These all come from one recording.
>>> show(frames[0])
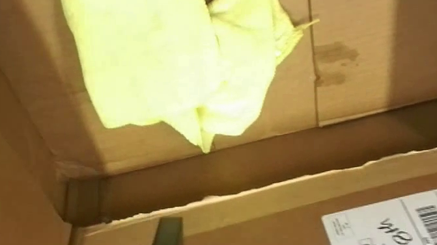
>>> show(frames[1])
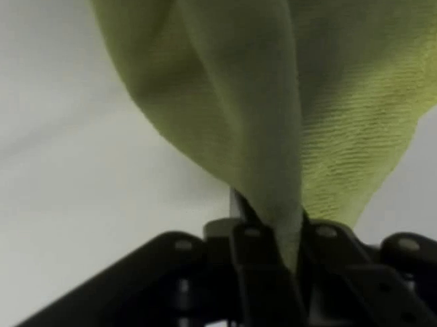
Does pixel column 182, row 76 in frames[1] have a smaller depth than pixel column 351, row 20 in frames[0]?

yes

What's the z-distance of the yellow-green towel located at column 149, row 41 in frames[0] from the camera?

38.6 centimetres

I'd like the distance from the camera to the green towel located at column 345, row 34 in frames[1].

17.1 centimetres

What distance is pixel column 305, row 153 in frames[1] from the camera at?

18.0 centimetres

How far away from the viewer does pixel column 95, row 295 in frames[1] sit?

10.1 centimetres

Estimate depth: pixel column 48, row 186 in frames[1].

21.2 centimetres

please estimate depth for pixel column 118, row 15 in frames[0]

37.5 centimetres

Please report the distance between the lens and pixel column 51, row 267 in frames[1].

24.4 centimetres

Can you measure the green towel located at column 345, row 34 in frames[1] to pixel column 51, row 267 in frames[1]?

17.6 centimetres

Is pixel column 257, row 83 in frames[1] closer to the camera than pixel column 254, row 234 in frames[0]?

yes

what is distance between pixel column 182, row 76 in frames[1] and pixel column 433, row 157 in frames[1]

12.2 centimetres

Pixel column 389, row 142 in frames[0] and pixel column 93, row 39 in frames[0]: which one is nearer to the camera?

pixel column 93, row 39 in frames[0]

